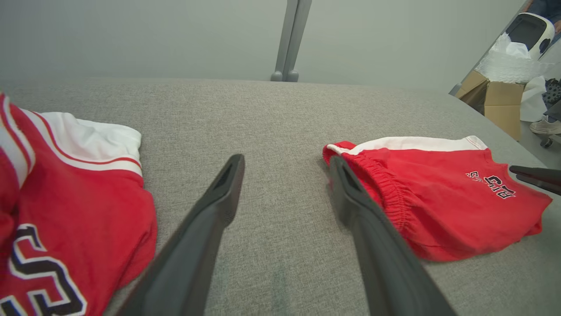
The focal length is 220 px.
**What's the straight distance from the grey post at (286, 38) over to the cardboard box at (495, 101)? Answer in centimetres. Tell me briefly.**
~121.5 cm

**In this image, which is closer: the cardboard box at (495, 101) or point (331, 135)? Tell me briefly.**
Point (331, 135).

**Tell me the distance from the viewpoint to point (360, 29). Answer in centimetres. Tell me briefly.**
63.3 cm, roughly.

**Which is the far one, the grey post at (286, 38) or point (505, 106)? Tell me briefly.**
Probably point (505, 106).

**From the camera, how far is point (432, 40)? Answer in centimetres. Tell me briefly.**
74.3 cm from the camera.

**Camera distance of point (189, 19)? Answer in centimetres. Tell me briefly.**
Roughly 44.0 cm.

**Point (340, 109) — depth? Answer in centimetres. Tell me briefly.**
It's roughly 34.7 cm from the lens.

